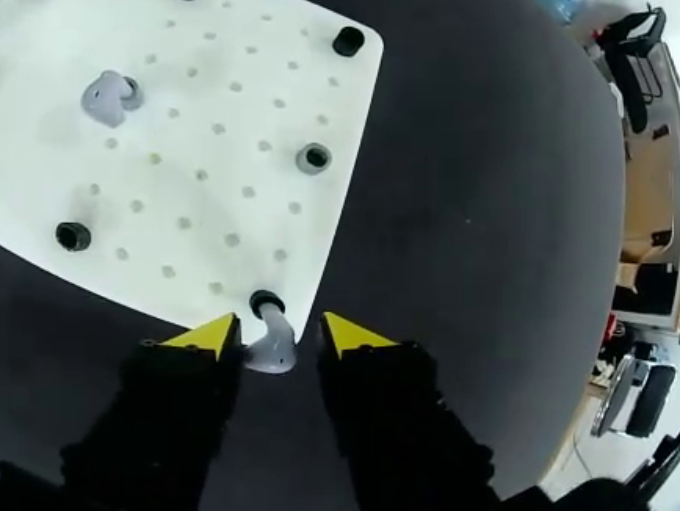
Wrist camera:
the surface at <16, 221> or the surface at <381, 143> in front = The surface at <16, 221>.
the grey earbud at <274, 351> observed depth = 3.9 inches.
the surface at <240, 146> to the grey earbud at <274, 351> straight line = 3.1 inches.
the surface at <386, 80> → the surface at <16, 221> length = 7.4 inches.
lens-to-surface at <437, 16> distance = 6.3 inches.
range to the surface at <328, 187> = 5.4 inches.
